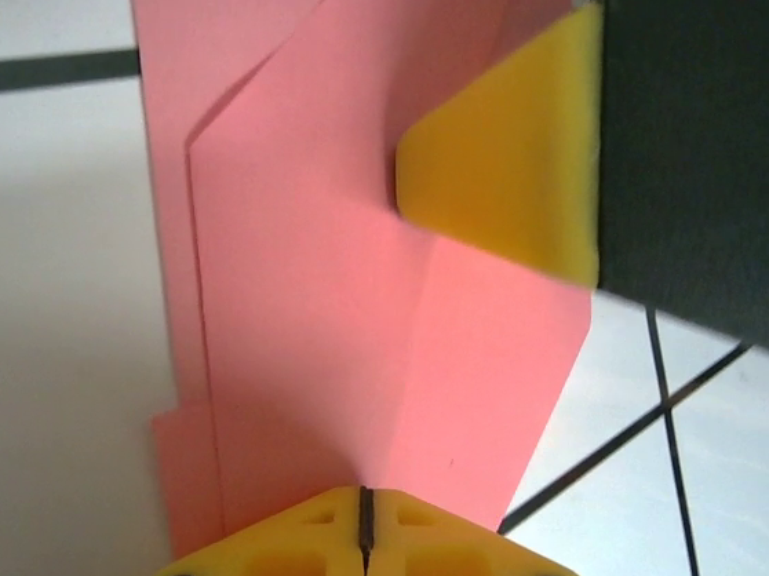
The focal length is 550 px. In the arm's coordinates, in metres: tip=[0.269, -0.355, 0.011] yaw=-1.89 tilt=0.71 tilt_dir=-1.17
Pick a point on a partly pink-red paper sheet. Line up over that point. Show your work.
Partly pink-red paper sheet: pixel (356, 349)
Going straight down, the gripper lands at: (355, 510)
Offset right in the picture ≈ 0.000 m
Offset up in the picture ≈ 0.028 m
Picture right, in the arm's axes = (cos(yaw), sin(yaw)) = (cos(-1.89), sin(-1.89)) = (-0.314, -0.949)
Picture up, in the arm's axes = (-sin(yaw), cos(yaw)) = (0.949, -0.314)
Move = offset right * picture right + offset up * picture up = 0.000 * (-0.314, -0.949) + 0.028 * (0.949, -0.314) = (0.027, -0.009) m
New position = tip + move = (0.269, -0.355) + (0.027, -0.009) = (0.296, -0.364) m
Length of the move = sqrt(0.027^2 + (-0.009)^2) = 0.028 m
Lined up before the move (within 0.02 m)? 0.028 >= 0.02, so no
